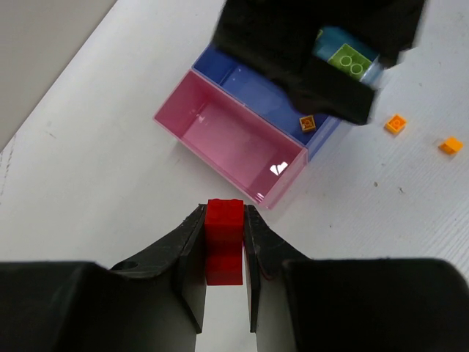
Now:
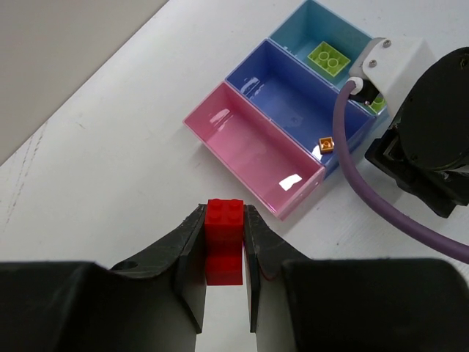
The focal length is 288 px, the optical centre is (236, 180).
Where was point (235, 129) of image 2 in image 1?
[210, 120]
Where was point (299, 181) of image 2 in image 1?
[285, 167]
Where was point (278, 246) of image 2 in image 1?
on the gripper
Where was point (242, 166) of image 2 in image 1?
[223, 157]
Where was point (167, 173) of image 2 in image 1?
[146, 174]
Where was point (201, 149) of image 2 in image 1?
[177, 145]
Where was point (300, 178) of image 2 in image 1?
[285, 164]
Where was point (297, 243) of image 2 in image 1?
[289, 230]
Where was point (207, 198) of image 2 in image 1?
[190, 195]
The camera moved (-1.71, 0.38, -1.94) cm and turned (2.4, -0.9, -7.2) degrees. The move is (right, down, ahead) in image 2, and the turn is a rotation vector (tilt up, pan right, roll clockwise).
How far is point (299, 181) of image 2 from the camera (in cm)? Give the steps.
In image 1: (285, 167)
Lens distortion: small
With the camera's turn undone = (285, 167) rotated by (-2.4, 0.9, 7.2) degrees = (290, 186)
Parallax in x = 290 - 299 = -9 px, too small to triangulate
Depth ~ 37.3 cm
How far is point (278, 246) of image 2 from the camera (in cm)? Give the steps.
In image 1: it moves with the camera, so can't triangulate
Depth ~ 8.9 cm
